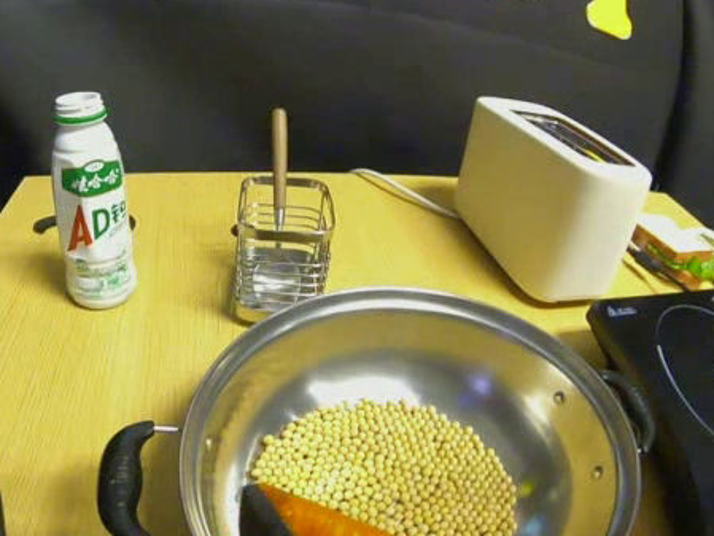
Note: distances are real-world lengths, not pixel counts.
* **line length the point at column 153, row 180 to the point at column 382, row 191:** 30.8 centimetres
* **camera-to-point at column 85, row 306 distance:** 38.0 centimetres
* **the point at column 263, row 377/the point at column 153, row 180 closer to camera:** The point at column 263, row 377
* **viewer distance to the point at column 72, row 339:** 34.4 centimetres
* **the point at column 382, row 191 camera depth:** 70.0 centimetres
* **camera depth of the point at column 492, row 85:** 82.0 centimetres
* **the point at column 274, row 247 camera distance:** 37.5 centimetres
